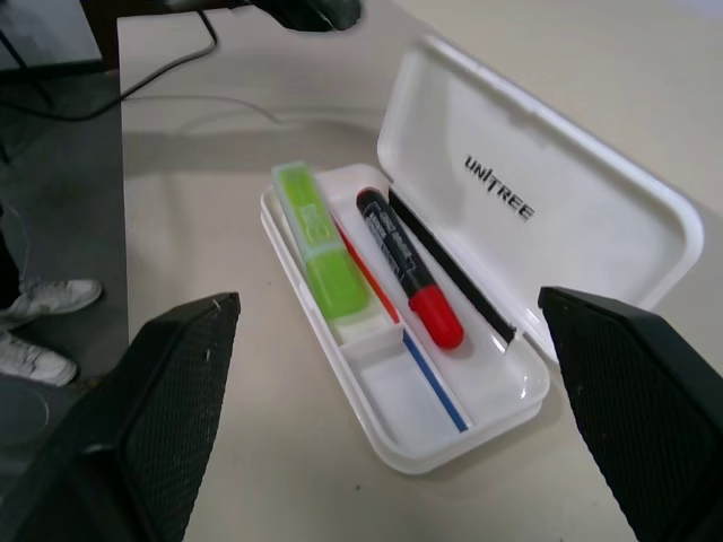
Question: What's the distance to the green highlighter near column 319, row 239 from the camera position?
Answer: 25.9 centimeters

Question: How far off is the red marker near column 409, row 269 from whoever took this picture?
Answer: 24.8 centimeters

Question: In terms of distance from the camera, does point column 355, row 482 exceed point column 287, row 154? Reply YES or NO.
Answer: NO

Question: Based on this photo, what's the distance between the green highlighter near column 319, row 239 and point column 210, row 273?
Answer: 7.6 centimeters

Question: How far apart, point to point, are the red marker near column 409, row 269 and point column 234, row 117?
Answer: 26.1 centimeters

